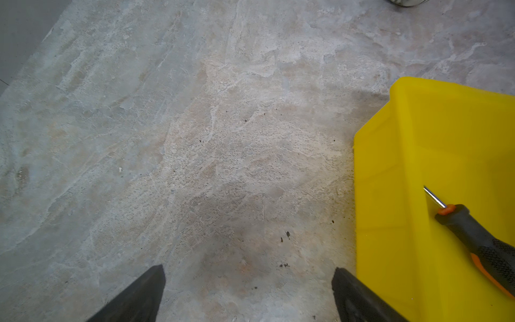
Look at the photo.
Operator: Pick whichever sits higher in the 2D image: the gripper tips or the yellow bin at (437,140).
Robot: The yellow bin at (437,140) is higher in the 2D image.
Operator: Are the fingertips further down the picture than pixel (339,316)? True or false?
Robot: False.
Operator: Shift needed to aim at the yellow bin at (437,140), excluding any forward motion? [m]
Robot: Move 0.196m right and 0.023m up to align with the yellow bin.
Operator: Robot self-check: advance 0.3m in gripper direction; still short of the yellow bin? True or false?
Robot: False.
